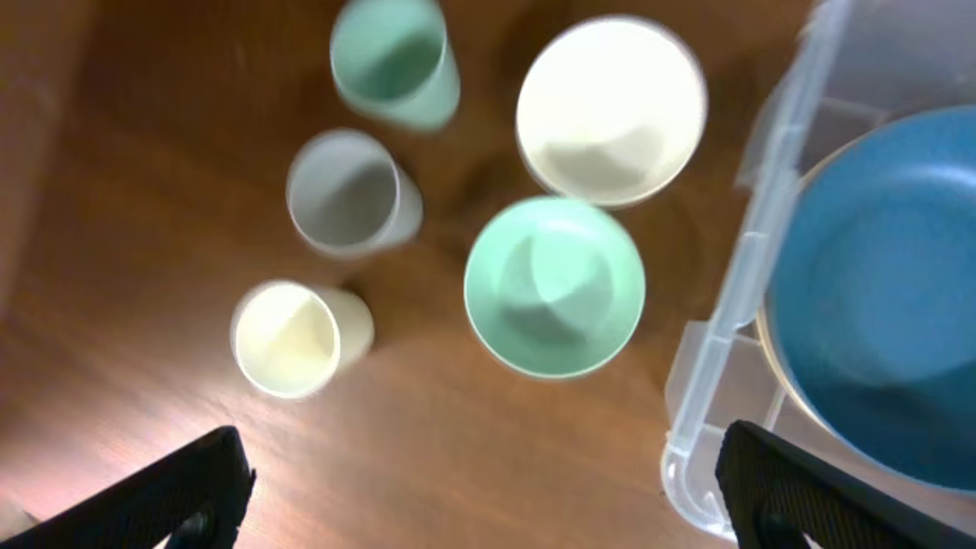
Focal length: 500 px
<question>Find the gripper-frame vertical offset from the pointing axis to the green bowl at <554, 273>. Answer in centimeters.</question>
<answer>Go 9.2 centimeters down.</answer>
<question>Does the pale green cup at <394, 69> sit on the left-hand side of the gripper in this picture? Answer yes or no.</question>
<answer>yes</answer>
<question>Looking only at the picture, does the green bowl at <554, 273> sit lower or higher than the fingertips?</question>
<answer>The green bowl at <554, 273> is higher in the picture.</answer>
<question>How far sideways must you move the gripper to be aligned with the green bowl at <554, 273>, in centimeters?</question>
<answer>It's 4.9 centimeters right.</answer>
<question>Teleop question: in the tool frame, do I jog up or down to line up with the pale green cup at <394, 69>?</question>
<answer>It's up in the gripper's frame.</answer>
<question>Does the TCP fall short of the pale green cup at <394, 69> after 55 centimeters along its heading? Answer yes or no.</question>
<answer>no</answer>
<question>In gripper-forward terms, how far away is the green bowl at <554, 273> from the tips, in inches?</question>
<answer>10.6 inches in the pointing direction.</answer>
